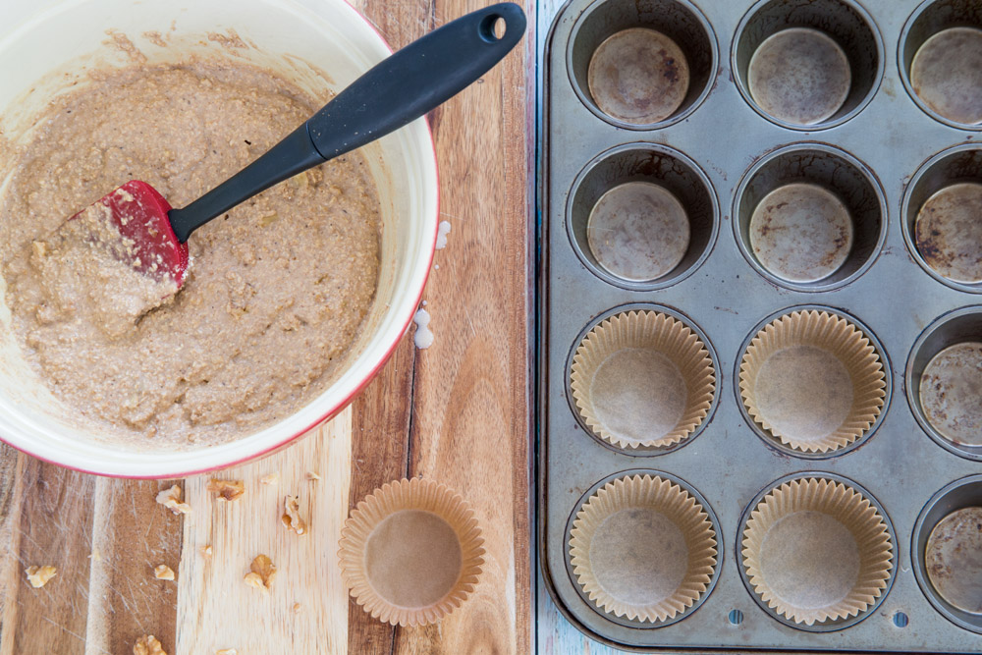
Query: What's the range from the camera to the brown paper muffin liner at <819, 573> in cm? Digits only.
Result: 44.2
Query: Camera distance of the red silicone spatula head in cm? Digits only.
Result: 38.1
Query: How much distance lies between the red silicone spatula head at <147, 231> and the brown paper muffin liner at <819, 573>, point to point in cm? Digits only.
Result: 33.6
Query: Quick one: depth of the muffin tin cup at <666, 504> in cm? Digits only.
Result: 43.3
Query: Estimate the real-world distance between the surface at <114, 557> and the muffin tin cup at <666, 504>. Answer in cm. Digits only.
Result: 25.1
Query: Taking depth into account, what's the distance between the surface at <550, 488> and the surface at <88, 270> in cm? Digits only.
Result: 21.5
